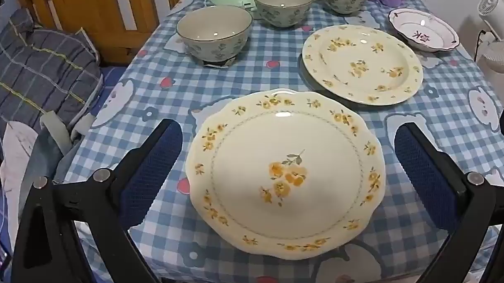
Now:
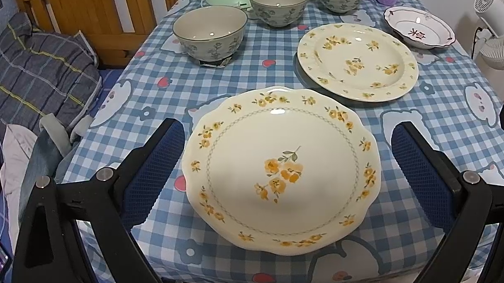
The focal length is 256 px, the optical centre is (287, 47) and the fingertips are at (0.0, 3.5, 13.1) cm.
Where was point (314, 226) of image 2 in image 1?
[318, 230]
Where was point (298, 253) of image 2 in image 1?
[302, 258]
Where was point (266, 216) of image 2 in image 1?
[269, 220]
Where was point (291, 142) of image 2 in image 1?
[295, 145]
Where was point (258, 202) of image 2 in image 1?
[262, 205]
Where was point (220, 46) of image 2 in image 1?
[225, 47]
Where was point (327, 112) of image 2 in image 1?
[332, 115]
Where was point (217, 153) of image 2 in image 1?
[220, 155]
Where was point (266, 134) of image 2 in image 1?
[271, 136]
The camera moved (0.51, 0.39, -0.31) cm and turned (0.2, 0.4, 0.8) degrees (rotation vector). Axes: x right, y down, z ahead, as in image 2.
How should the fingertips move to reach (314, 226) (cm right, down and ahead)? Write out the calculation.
Same point in image 1: (318, 230)
Lens distortion: too large to triangulate
Depth ≈ 20.2 cm
Right of the camera ≈ 2.6 cm
Down from the camera ≈ 17.3 cm
From the fingertips = (right, down, depth) - fingertips = (2.6, 17.3, 20.2) - (0.0, 3.5, 13.1) = (2.6, 13.8, 7.1) cm
Between the fingers? no
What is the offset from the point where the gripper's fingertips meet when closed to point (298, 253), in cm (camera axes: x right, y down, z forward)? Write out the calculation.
Same point in image 1: (302, 258)
Lens distortion: too large to triangulate
Depth ≈ 16.7 cm
Right of the camera ≈ 0.9 cm
Down from the camera ≈ 17.8 cm
From the fingertips = (right, down, depth) - fingertips = (0.9, 17.8, 16.7) - (0.0, 3.5, 13.1) = (0.9, 14.3, 3.6) cm
Between the fingers? no
